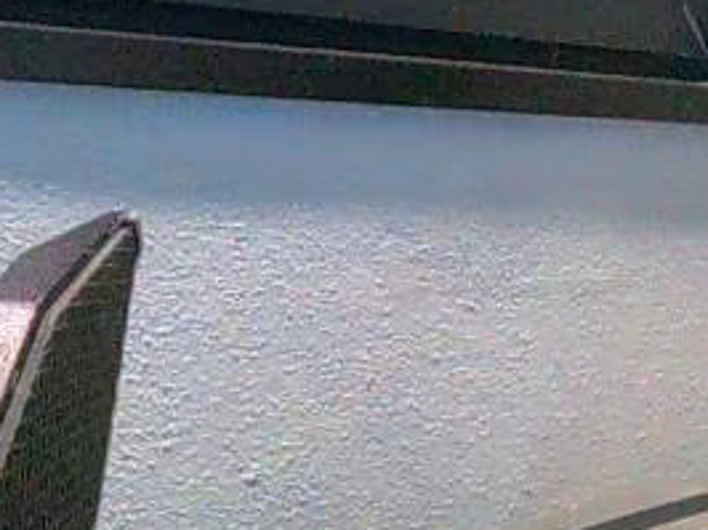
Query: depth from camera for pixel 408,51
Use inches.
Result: 22.0 inches
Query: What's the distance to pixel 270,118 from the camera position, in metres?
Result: 0.505 metres
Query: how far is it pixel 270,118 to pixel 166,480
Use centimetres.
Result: 17.4 centimetres
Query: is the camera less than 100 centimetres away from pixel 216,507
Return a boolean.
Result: true
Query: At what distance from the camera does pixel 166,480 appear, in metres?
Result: 0.520 metres
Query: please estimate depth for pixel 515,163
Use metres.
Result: 0.586 metres
